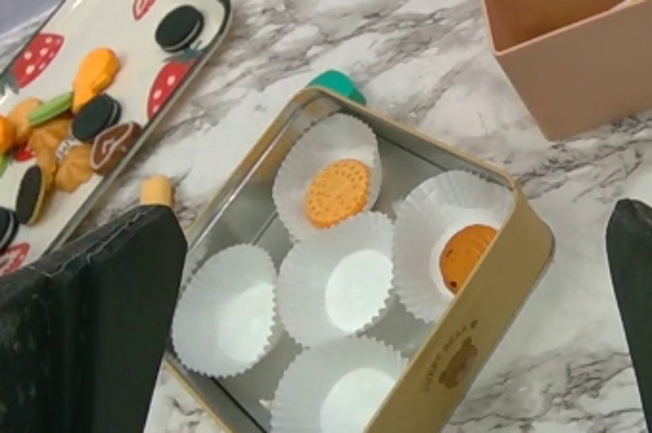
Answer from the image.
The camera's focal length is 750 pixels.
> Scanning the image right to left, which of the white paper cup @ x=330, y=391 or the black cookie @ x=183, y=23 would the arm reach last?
The black cookie
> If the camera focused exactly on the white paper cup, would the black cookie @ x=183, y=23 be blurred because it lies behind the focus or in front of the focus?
Behind the focus
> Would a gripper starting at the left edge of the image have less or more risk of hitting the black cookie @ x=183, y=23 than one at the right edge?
More
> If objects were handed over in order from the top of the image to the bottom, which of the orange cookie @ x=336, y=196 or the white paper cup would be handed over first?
The orange cookie
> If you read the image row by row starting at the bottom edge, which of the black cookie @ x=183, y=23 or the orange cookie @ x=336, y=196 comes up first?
The orange cookie
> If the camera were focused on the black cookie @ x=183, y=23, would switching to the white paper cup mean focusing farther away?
No
